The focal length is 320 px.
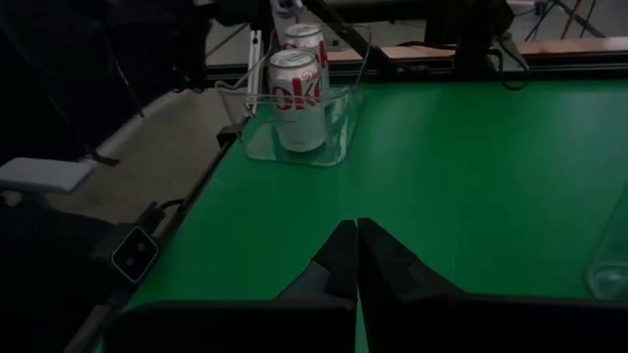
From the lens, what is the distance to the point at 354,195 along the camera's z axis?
373 millimetres

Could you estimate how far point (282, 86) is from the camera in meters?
0.372

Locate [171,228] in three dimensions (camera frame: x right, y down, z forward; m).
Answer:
(-0.166, 0.056, 0.364)

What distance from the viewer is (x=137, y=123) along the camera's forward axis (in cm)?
252.2

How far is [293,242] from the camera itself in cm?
33.2

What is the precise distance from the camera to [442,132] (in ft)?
1.460

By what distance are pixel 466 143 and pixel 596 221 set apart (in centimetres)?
16.1

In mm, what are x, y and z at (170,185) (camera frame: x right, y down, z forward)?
(-850, 37, 1854)

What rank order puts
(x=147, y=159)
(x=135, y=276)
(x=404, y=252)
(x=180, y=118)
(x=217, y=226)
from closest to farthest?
(x=404, y=252)
(x=135, y=276)
(x=217, y=226)
(x=147, y=159)
(x=180, y=118)

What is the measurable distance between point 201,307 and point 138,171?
226.8cm

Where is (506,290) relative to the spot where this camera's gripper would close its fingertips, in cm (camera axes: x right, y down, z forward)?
(14.8, 7.5, 15.8)

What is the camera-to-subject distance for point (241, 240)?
34.2cm

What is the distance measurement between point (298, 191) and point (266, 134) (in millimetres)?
142

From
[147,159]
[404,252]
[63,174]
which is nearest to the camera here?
[404,252]

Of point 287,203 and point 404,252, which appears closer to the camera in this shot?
point 404,252

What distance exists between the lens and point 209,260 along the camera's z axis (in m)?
0.327

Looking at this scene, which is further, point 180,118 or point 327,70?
point 180,118

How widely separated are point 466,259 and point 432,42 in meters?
0.532

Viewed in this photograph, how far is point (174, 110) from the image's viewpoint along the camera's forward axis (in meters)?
2.606

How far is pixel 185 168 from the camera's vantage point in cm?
196.3

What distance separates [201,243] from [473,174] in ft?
1.046

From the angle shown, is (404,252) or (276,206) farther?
(276,206)

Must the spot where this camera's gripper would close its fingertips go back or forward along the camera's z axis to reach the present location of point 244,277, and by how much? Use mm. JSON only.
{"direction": "forward", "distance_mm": 198}

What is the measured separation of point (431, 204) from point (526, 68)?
344 millimetres

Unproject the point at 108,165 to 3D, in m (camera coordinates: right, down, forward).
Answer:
(-1.385, -0.094, 2.114)

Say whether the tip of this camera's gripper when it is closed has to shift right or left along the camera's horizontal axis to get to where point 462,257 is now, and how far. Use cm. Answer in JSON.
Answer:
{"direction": "right", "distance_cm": 12.4}

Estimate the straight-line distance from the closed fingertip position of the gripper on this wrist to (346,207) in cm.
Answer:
25.3
